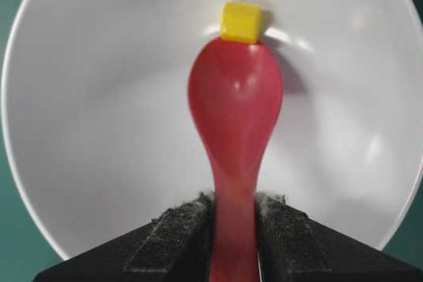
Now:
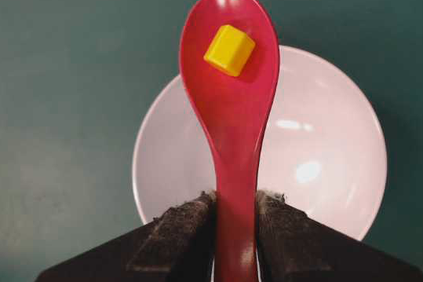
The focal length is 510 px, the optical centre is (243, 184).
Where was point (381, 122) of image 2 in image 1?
[419, 12]
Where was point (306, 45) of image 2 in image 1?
out of view
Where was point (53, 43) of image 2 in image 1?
out of view
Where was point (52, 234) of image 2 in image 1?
out of view
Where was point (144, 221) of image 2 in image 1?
[31, 207]
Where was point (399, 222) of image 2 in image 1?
out of view
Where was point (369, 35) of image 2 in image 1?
out of view
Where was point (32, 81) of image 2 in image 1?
out of view
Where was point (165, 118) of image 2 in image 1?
[55, 21]
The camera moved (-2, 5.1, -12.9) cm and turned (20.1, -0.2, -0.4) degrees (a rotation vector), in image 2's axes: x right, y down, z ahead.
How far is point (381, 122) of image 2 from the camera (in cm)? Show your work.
Same point in image 1: (419, 12)
Lens distortion: small
With the camera's turn undone = (419, 12) rotated by (-20.1, 0.2, 0.4) degrees = (412, 198)
Shift in y = 198 - 122 = 76 px
Pixels from centre = 198 - 184 = 14 px
Depth = (focal length · move down - pixels from centre · move ahead) / shift = (510 · 5.1 - 14 · (-12.9)) / 76 = (2601 - (-180.6)) / 76 = 2781.6 / 76 = 36.6 cm
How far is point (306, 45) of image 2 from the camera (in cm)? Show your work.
Same point in image 1: out of view, so can't triangulate
Estimated depth ≈ 38.1 cm
